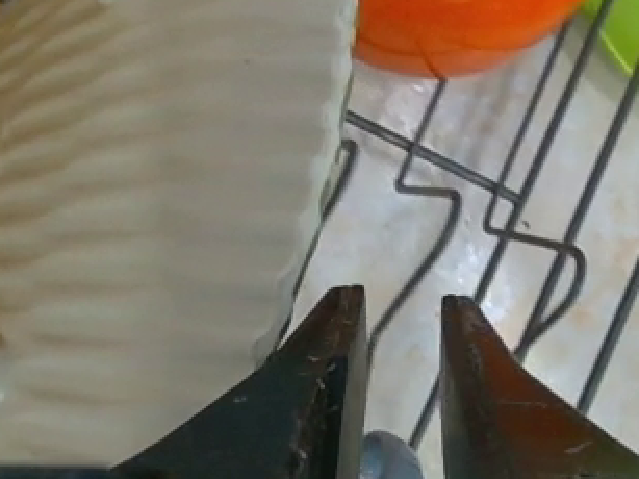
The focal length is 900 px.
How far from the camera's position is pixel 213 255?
0.13 metres

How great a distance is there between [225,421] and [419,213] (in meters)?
0.21

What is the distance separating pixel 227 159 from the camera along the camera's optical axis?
0.14m

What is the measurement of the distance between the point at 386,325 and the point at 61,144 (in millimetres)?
162

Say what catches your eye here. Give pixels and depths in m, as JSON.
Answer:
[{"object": "ribbed yellow scalloped plate", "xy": [142, 119], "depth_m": 0.147}]

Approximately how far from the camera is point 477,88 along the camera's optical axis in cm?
30.0

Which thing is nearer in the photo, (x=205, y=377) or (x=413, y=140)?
(x=205, y=377)

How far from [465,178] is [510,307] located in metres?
0.05

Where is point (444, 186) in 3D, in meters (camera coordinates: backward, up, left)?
(-0.300, 0.018, -0.042)

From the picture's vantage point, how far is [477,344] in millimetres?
115

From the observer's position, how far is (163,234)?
0.14 meters

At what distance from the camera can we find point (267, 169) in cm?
13.3

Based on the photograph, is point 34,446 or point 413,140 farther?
point 413,140

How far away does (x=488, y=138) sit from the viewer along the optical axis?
0.30 metres

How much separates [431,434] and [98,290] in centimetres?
19.3

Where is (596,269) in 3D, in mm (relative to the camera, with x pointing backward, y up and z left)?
(-317, -11, -100)

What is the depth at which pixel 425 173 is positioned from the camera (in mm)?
299

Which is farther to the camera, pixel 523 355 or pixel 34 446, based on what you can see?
pixel 523 355
